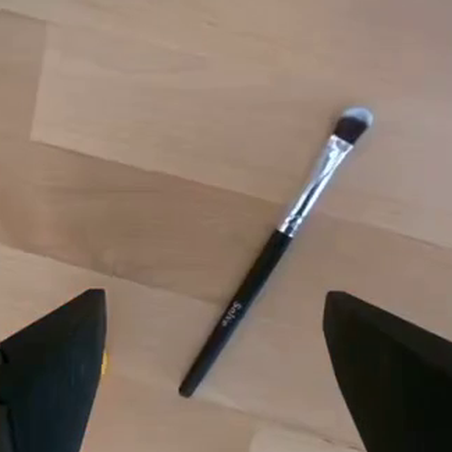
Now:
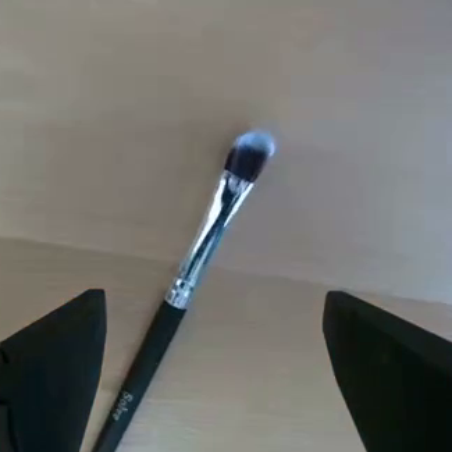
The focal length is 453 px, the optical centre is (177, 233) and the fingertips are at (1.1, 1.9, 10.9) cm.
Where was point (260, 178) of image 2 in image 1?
[359, 142]
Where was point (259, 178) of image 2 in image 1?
[358, 142]
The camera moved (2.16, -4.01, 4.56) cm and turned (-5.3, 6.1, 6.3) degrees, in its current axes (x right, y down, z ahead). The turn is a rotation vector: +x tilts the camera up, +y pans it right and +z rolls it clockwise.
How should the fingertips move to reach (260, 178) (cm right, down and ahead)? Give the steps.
In image 1: (359, 142)
Lens distortion: small
Without the rotation = (359, 142) rotated by (5.3, -6.1, -6.3) degrees = (296, 85)
Shift in y = 85 - 178 = -93 px
Pixels from centre = 85 - 233 = -148 px
Depth = (focal length · move down - pixels from centre · move ahead) / shift = (453 · (-4.01) - (-148) · 4.56) / (-93) = (-1816.53 - (-674.88)) / (-93) = -1141.65 / (-93) = 12.3 cm
Right of the camera = (x - centre x) · depth / focal length = (260 - 177) · 12.3 / 453 = 2.3 cm
Down from the camera = (y - centre y) · depth / focal length = (178 - 233) · 12.3 / 453 = -1.5 cm
Offset = (right, down, depth) - fingertips = (2.3, -1.5, 12.3) - (1.1, 1.9, 10.9) = (1.2, -3.4, 1.4) cm
Would the fingertips close on that exact spot? no
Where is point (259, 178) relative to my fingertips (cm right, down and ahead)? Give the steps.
In image 1: (358, 142)
Lens distortion: small
Without the rotation = (358, 142) rotated by (5.3, -6.1, -6.3) degrees = (295, 85)
Shift in y = 85 - 178 = -93 px
Pixels from centre = 85 - 233 = -148 px
Depth = (focal length · move down - pixels from centre · move ahead) / shift = (453 · (-4.01) - (-148) · 4.56) / (-93) = (-1816.53 - (-674.88)) / (-93) = -1141.65 / (-93) = 12.3 cm
Right of the camera = (x - centre x) · depth / focal length = (259 - 177) · 12.3 / 453 = 2.2 cm
Down from the camera = (y - centre y) · depth / focal length = (178 - 233) · 12.3 / 453 = -1.5 cm
Offset = (right, down, depth) - fingertips = (2.2, -1.5, 12.3) - (1.1, 1.9, 10.9) = (1.1, -3.4, 1.4) cm
Would the fingertips close on that exact spot? no
